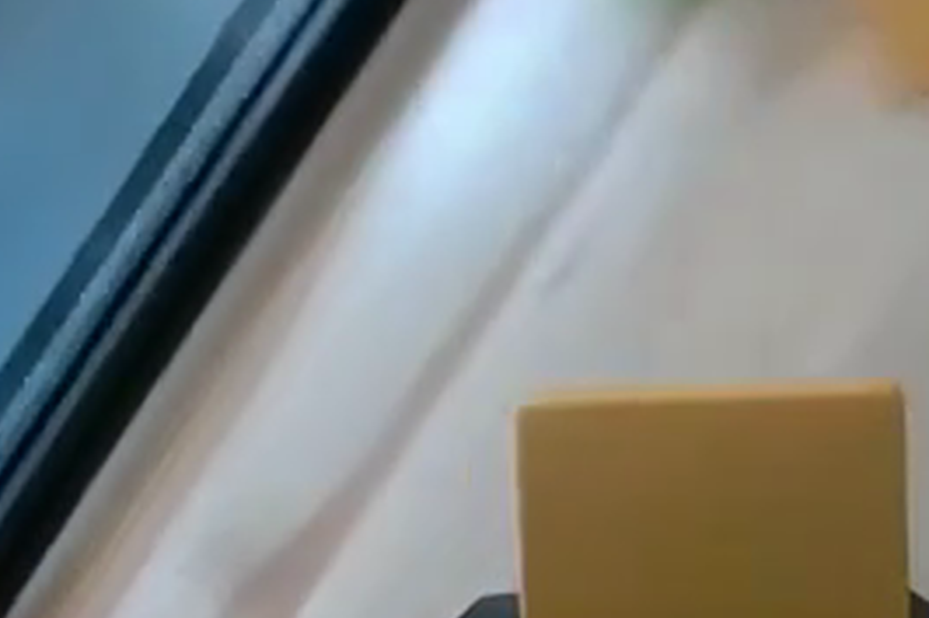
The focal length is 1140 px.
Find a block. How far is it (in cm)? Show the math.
Pixel: (710, 497)
Opposite edges: (521, 578), (904, 564)
Size in pixels = sqrt((904 - 521)**2 + (578 - 564)**2) = 383 px
Physical size ~ 3.0 cm
Depth = focal length * physical size / size in pixels = 1140 * 3.0 / 383 = 8.9 cm
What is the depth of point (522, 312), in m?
0.29
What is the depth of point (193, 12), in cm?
176.7
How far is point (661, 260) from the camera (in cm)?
27.5
